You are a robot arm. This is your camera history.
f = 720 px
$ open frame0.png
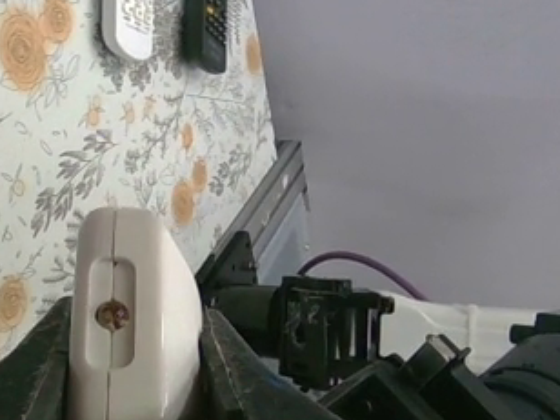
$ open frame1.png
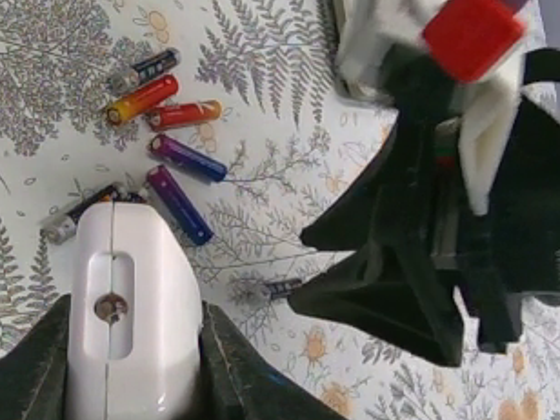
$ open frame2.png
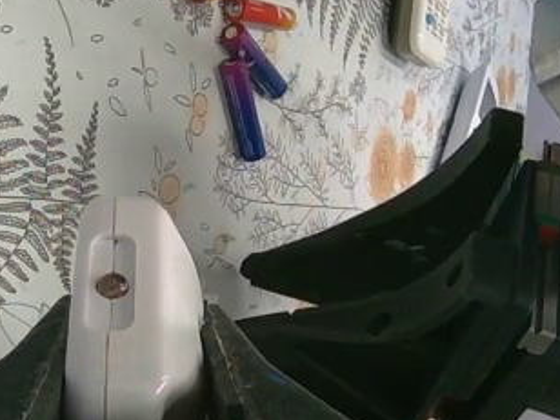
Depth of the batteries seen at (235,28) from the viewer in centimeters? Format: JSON {"estimate_cm": 28.4}
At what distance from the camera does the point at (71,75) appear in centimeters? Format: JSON {"estimate_cm": 21.4}
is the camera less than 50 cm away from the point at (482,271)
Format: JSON {"estimate": true}
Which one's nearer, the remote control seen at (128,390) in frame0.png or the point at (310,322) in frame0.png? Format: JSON {"estimate": "remote control seen at (128,390) in frame0.png"}
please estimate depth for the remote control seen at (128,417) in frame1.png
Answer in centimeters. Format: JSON {"estimate_cm": 9.7}
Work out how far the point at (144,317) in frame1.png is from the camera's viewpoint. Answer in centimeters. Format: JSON {"estimate_cm": 10.4}
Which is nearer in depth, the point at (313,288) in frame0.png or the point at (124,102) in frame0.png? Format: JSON {"estimate": "point at (124,102) in frame0.png"}
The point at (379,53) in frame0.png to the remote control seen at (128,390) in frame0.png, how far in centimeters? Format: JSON {"estimate_cm": 70.5}
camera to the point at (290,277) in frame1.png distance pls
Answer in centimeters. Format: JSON {"estimate_cm": 39.8}
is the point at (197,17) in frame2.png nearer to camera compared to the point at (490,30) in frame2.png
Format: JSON {"estimate": true}
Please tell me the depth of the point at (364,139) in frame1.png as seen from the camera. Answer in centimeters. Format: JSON {"estimate_cm": 48.3}
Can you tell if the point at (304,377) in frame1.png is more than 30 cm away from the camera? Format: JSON {"estimate": true}
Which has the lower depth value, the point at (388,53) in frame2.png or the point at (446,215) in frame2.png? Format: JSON {"estimate": "point at (446,215) in frame2.png"}
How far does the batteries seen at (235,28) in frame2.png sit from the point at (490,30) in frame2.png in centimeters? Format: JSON {"estimate_cm": 40.6}
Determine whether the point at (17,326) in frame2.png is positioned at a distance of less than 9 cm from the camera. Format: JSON {"estimate": false}
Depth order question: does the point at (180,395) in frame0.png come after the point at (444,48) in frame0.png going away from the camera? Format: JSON {"estimate": false}
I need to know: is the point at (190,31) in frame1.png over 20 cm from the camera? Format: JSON {"estimate": true}
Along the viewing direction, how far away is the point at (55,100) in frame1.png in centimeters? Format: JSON {"estimate_cm": 29.7}
